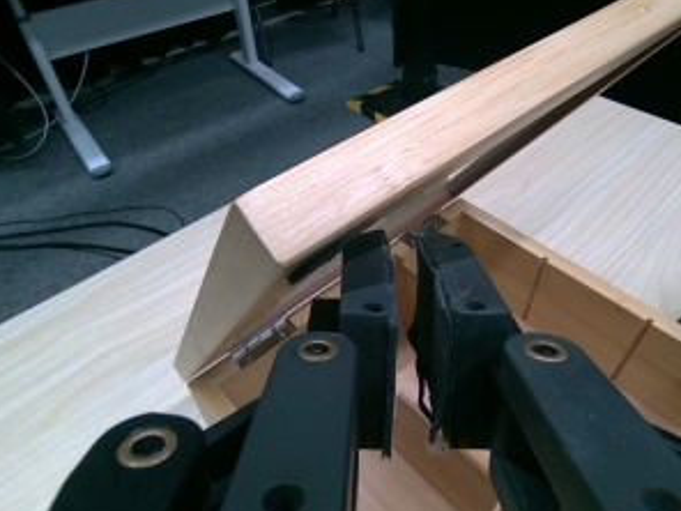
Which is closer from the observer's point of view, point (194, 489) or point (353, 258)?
point (194, 489)

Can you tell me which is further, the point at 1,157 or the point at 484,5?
the point at 1,157

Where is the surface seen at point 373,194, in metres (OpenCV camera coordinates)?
(0.006, -0.011, 0.089)

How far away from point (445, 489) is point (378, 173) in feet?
0.822

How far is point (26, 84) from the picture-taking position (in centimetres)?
188.4

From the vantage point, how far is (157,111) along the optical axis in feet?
6.385

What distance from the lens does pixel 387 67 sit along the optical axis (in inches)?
84.82

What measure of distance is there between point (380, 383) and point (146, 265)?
410mm

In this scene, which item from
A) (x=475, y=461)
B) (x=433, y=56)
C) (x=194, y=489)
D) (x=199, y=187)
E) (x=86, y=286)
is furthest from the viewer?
(x=433, y=56)

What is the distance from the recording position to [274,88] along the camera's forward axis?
78.74 inches

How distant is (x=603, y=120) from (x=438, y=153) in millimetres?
590

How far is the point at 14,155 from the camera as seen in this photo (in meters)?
1.760

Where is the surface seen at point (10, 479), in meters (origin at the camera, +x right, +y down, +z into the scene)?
(-0.205, 0.139, 0.317)

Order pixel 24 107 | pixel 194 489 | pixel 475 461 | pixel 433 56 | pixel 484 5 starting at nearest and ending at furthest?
pixel 194 489
pixel 475 461
pixel 484 5
pixel 433 56
pixel 24 107

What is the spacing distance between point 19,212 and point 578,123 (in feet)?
5.140

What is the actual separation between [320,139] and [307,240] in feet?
5.641

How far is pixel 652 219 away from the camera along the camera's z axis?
0.457 m

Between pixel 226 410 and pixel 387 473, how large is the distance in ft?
0.355

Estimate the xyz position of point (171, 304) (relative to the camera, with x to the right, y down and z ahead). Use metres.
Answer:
(-0.138, 0.040, 0.414)

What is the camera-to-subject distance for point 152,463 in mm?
55

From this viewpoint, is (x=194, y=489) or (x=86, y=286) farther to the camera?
(x=86, y=286)

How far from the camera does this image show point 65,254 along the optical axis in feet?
4.546

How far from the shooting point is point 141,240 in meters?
1.412
